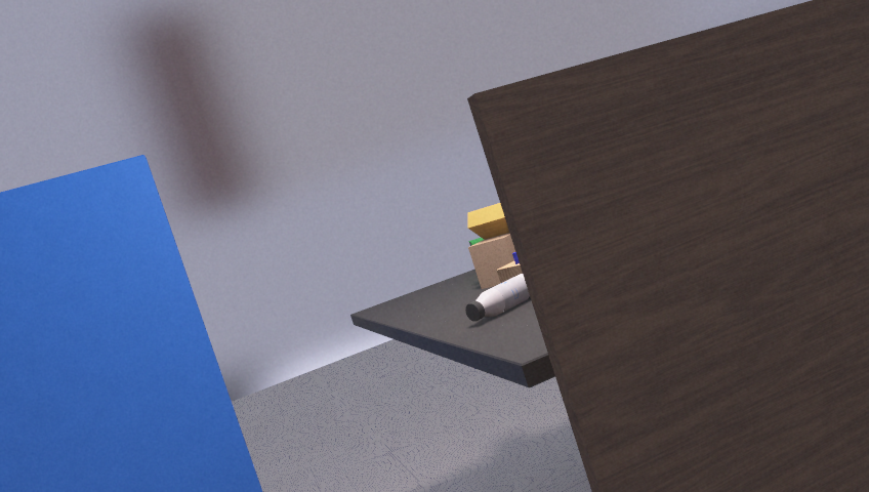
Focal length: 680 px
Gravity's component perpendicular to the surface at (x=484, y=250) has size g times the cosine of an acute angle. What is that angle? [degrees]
90 deg.
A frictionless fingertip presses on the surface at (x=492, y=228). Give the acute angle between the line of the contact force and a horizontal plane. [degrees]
55 deg.
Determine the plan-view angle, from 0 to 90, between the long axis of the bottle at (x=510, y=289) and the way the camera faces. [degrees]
49 deg.
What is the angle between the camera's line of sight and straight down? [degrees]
87 deg.
